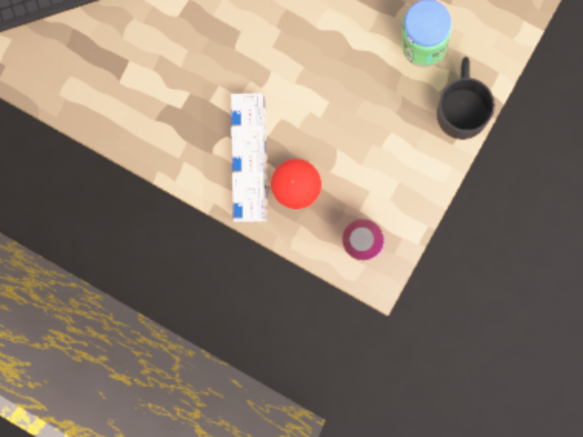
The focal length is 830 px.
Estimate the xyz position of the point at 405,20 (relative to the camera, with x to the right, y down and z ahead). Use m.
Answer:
(0.148, -0.259, 1.063)

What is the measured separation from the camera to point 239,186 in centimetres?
117.2

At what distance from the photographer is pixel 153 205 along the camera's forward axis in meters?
1.877

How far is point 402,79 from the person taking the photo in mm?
1190

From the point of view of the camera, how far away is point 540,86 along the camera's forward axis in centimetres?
178.2

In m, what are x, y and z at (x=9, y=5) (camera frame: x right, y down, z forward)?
(-0.413, -0.315, 1.248)

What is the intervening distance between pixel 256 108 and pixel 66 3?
330 mm

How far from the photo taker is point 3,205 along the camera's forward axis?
1918 mm

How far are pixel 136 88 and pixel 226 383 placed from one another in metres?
0.688

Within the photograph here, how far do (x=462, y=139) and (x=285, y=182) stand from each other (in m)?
0.263

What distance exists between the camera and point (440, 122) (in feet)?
3.765

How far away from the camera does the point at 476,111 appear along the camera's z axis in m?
1.171

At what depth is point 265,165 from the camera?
1195 millimetres

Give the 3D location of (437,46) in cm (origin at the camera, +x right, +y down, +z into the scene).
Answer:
(19.3, -22.7, 107.4)

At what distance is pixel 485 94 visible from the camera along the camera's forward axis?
1131 mm
